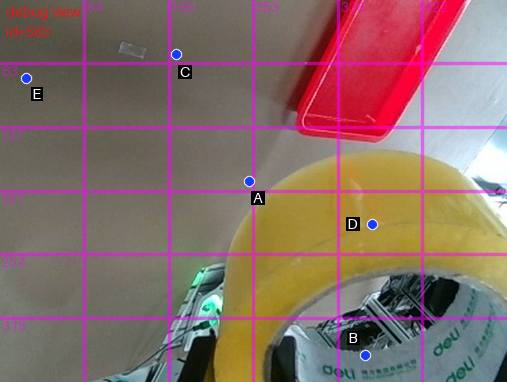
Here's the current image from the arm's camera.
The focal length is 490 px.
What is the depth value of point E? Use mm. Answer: About 510 millimetres from the camera.
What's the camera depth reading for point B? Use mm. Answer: Close to 197 millimetres.
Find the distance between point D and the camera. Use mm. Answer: Close to 121 millimetres.
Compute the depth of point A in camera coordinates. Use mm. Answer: Close to 832 millimetres.
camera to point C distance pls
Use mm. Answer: 595 millimetres, roughly.
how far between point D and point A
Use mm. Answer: Around 713 millimetres, point to point.
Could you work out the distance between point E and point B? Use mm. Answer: Approximately 458 millimetres.
